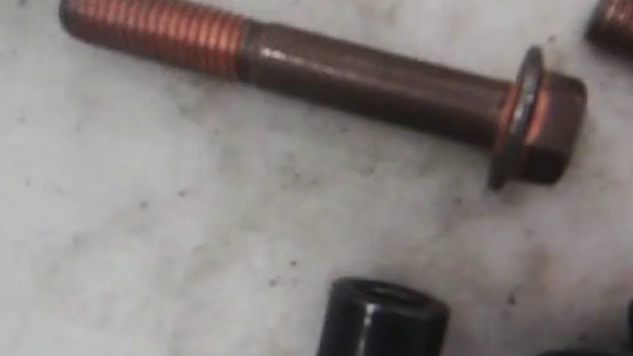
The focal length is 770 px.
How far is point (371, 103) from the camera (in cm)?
10.7
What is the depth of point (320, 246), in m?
0.12
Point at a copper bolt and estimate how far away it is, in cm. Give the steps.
Position in the image: (527, 122)
Edge pixels: (149, 59), (579, 128)
Size in the image = √((579 - 149)² + (128 - 59)²) = 436 px
Physical size ≈ 6.0 cm
Distance = focal length × physical size / size in the image = 770 × 6.0 / 436 = 10.6 cm
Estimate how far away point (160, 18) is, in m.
0.11
